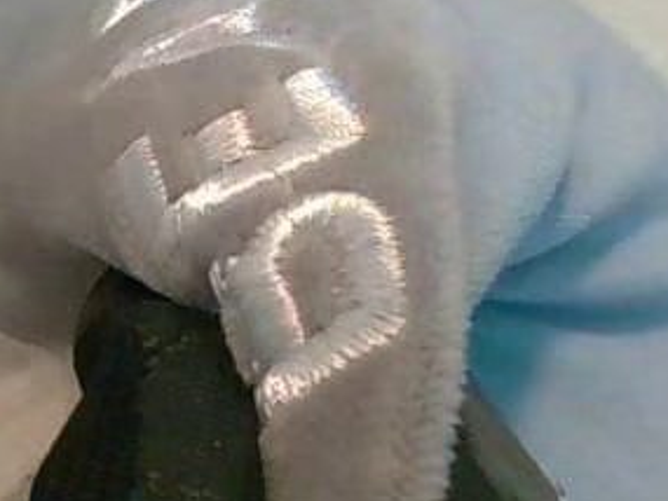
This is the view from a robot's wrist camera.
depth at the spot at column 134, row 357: 6.6 centimetres
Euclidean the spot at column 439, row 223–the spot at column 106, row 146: 3.2 centimetres
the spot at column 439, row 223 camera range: 6.7 centimetres
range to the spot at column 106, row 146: 8.3 centimetres
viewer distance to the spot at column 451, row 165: 7.3 centimetres
